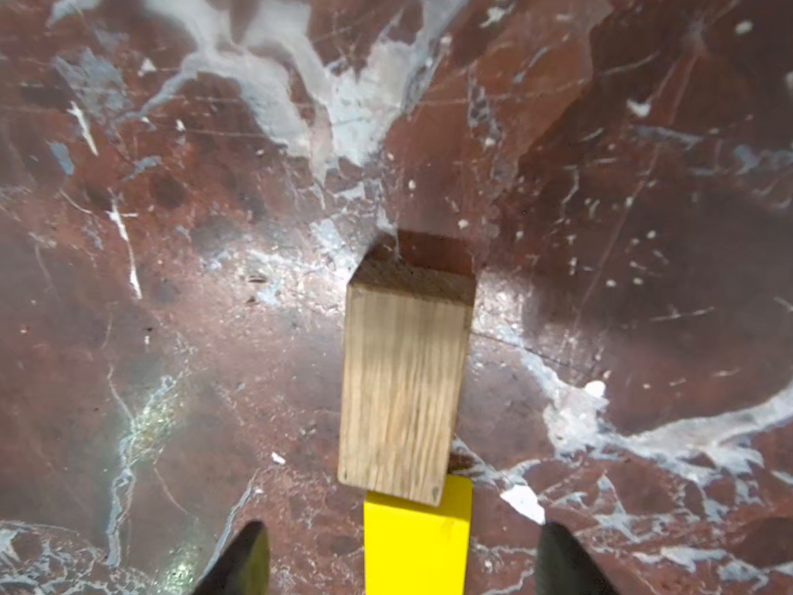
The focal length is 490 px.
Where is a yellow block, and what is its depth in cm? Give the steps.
Location: (416, 572)
Edge pixels: (364, 565), (466, 569)
Size in the image = sqrt((466 - 364)^2 + (569 - 565)^2) = 102 px
Physical size: about 3.0 cm
Distance = focal length * physical size / size in the image = 490 * 3.0 / 102 = 14.4 cm
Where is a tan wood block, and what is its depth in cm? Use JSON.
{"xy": [407, 381], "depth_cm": 12.0}
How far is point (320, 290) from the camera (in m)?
0.132
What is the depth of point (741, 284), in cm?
11.1
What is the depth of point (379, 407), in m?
0.125
